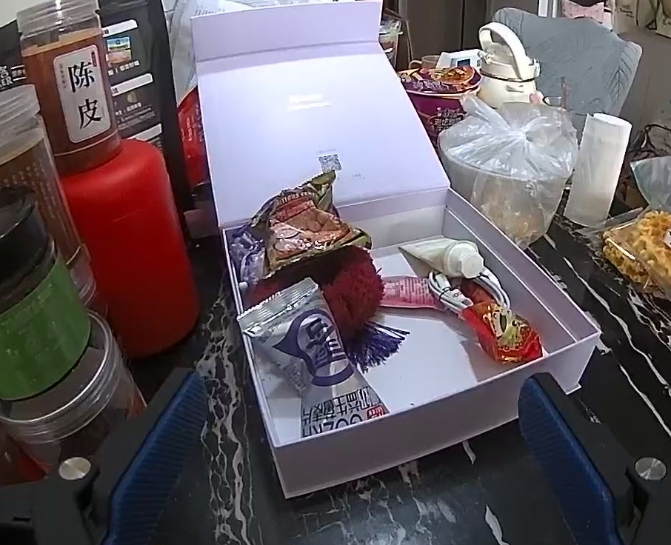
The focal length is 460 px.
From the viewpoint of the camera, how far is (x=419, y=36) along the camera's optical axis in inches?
131.32

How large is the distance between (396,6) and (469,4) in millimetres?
1001

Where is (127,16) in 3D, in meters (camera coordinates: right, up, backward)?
(-0.189, 0.224, -0.327)

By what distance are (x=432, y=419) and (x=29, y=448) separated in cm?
21.9

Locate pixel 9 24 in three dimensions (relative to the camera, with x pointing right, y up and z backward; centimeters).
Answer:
(-26.7, 19.4, -25.5)

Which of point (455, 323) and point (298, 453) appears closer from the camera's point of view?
point (298, 453)

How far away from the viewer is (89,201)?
259 millimetres

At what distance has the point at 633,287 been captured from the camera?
38.2 cm

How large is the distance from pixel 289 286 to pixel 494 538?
21.0cm

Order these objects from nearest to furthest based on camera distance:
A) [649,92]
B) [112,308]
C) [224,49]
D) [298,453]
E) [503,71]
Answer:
[298,453], [112,308], [224,49], [503,71], [649,92]

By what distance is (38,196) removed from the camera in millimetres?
200

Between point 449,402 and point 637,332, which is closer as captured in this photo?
point 449,402

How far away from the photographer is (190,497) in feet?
0.817

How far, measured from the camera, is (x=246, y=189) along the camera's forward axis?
398mm

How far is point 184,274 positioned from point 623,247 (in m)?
0.410

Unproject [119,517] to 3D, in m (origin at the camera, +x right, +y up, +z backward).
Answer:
(-0.040, -0.045, -0.067)

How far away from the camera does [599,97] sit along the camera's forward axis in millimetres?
645

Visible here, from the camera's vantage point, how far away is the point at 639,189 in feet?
5.130

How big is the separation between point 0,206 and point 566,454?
0.232 meters

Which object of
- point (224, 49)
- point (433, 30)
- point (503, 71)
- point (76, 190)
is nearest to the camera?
point (76, 190)

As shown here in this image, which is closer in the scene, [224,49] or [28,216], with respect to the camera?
[28,216]

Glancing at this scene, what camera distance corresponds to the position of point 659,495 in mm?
60

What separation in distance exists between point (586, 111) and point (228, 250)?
2.196 feet
